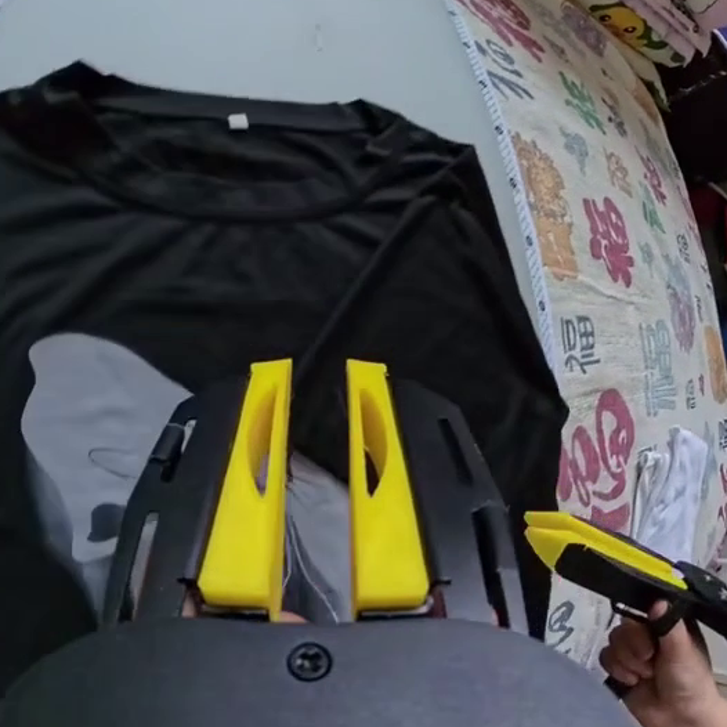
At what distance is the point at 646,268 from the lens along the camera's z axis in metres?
0.718

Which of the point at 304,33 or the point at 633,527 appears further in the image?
the point at 633,527

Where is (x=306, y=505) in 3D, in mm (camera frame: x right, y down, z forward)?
(-45, 116, 302)

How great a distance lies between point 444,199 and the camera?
389 millimetres

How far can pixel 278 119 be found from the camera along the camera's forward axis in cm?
31.2

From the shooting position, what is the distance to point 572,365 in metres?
0.526

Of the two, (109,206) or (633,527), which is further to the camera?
(633,527)

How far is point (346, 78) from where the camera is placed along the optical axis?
0.363m

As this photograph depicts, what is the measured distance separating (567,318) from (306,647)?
581 millimetres

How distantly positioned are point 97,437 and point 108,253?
0.445 feet

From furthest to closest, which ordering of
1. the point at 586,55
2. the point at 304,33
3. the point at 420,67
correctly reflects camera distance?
the point at 586,55
the point at 420,67
the point at 304,33

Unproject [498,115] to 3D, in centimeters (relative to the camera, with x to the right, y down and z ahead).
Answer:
(21.4, -37.1, 50.2)

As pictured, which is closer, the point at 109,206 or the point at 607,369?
the point at 109,206

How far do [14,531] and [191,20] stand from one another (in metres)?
0.503

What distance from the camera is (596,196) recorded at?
2.078ft

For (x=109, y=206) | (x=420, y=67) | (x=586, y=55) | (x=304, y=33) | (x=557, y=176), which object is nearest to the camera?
(x=109, y=206)

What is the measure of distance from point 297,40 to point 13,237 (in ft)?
1.175

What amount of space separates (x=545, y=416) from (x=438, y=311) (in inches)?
7.70

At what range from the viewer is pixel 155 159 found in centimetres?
25.5

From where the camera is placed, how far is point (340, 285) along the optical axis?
326 millimetres

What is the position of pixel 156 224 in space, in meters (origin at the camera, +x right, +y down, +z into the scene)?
(-0.155, -0.107, 0.256)

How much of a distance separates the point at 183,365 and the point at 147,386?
3.1 cm

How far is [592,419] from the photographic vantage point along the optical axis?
0.548 metres
